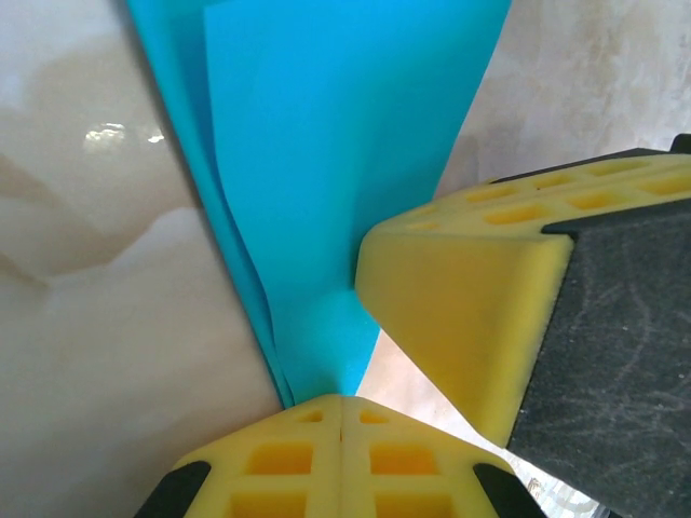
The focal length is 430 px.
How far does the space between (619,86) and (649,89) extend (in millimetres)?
35

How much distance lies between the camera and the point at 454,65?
3.63 inches

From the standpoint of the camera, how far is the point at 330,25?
71mm

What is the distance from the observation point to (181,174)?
0.063 metres

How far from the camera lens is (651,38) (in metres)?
0.170

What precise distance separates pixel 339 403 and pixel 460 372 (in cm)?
3.0

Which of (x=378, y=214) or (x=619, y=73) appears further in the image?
(x=619, y=73)

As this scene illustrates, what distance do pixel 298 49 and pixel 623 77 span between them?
152 mm

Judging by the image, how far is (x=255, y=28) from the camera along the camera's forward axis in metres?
0.063

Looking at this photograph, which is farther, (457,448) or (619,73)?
(619,73)

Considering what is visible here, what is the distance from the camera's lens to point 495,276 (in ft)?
0.188

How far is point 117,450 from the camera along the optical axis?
6.6cm

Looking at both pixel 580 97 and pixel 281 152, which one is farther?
pixel 580 97

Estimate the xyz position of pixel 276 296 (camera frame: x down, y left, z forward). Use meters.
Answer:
(0.006, 0.011, 0.077)

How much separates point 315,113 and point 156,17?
0.028 m

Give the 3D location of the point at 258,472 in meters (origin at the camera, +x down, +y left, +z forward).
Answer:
(0.036, 0.014, 0.072)

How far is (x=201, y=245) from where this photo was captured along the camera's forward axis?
68 mm
